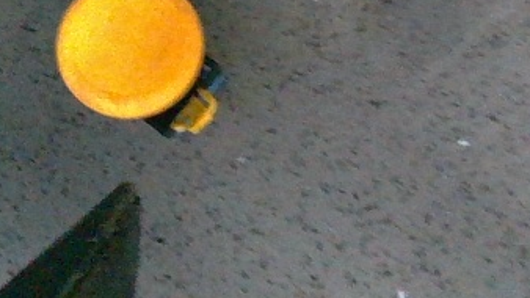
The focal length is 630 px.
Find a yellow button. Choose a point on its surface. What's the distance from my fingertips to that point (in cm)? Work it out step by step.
Where the fingertips would meet: pixel (339, 204), depth ~ 10.0 cm
Yellow button: pixel (130, 41), depth ~ 16.1 cm
Forward = object depth - fingertip depth = 16.1 - 10.0 = 6.1 cm
Right of the fingertips ~ -4.9 cm
Down from the fingertips ~ -2.8 cm
Distance = sqrt(forward**2 + right**2 + down**2) = sqrt(6.1**2 + (-4.9)**2 + (-2.8)**2) = 8.3 cm
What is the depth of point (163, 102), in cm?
15.9
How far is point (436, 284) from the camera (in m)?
0.22
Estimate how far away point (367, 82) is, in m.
0.23
